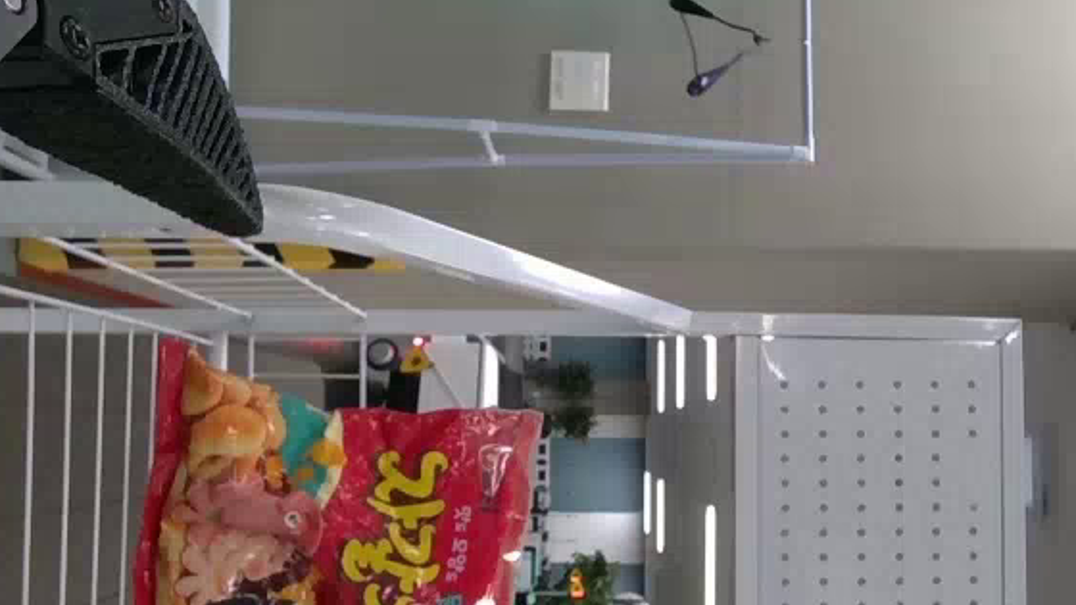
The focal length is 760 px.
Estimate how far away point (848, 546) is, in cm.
49.1
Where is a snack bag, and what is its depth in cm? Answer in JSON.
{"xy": [369, 523], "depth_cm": 41.0}
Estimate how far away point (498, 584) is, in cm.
44.8
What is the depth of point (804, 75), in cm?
145.4
